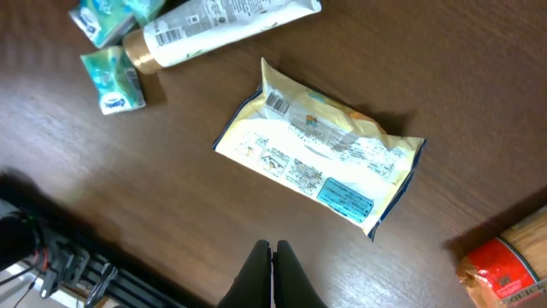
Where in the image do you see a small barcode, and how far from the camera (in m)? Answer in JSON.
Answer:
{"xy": [277, 102], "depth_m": 0.302}

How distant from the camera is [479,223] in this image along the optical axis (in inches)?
13.59

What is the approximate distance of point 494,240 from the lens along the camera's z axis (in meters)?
0.332

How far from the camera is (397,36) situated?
31.5 centimetres

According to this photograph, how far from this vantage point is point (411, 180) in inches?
13.55

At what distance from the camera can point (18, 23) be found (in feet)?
1.190

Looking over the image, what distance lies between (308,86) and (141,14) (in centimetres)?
21.1

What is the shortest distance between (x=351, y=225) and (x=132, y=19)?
0.373 m

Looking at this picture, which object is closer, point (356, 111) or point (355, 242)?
point (356, 111)

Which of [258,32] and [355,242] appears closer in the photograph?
[258,32]

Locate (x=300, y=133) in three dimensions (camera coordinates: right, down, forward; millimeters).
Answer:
(32, -21, 305)

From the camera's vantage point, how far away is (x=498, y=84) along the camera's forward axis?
1.028 feet

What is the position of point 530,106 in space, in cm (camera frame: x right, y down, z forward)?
(29.6, -5.3, 31.4)

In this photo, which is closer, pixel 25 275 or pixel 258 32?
pixel 258 32

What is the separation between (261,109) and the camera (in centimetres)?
30.9

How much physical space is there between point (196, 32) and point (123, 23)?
100 millimetres

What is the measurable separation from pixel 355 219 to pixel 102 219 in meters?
0.357

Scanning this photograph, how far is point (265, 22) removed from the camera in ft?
0.972
